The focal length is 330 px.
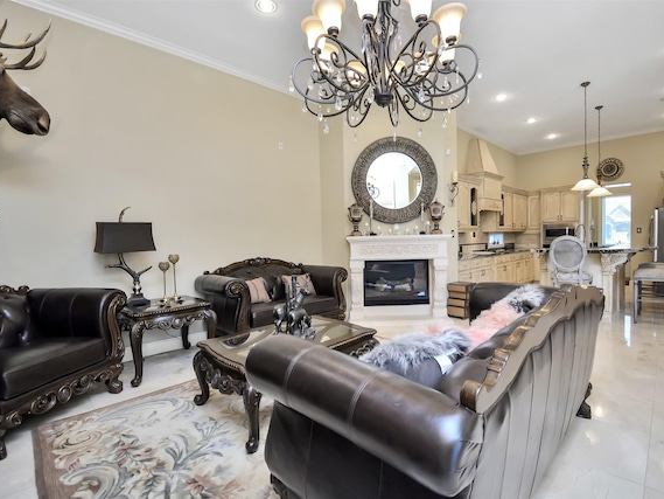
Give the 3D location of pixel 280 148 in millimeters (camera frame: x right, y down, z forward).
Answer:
(-699, -1391, 4588)

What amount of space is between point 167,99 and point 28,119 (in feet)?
4.62

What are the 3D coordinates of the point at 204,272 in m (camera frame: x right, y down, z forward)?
(-1.46, 0.27, 3.87)

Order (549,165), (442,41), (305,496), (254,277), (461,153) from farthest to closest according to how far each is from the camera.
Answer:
(549,165), (461,153), (254,277), (442,41), (305,496)

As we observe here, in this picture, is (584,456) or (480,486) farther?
(584,456)

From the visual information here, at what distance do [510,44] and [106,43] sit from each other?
413 centimetres

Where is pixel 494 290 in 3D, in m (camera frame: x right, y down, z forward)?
(1.30, 0.33, 2.56)

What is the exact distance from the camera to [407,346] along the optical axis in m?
1.08

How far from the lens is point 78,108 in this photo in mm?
3109

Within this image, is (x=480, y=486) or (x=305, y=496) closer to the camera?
(x=480, y=486)

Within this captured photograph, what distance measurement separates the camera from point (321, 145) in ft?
16.5

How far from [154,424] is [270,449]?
1.28 m

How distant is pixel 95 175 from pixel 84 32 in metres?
1.31

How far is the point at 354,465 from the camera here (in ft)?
3.29

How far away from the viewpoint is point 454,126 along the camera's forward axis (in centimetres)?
505

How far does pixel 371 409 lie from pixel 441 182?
14.9 ft

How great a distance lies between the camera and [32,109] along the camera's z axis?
247 cm

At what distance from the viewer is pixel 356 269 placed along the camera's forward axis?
4714 millimetres

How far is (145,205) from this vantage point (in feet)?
11.4

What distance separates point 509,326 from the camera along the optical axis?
1.29 metres

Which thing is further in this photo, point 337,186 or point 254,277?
point 337,186

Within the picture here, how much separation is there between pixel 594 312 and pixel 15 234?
167 inches

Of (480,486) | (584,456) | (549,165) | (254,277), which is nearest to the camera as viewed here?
(480,486)
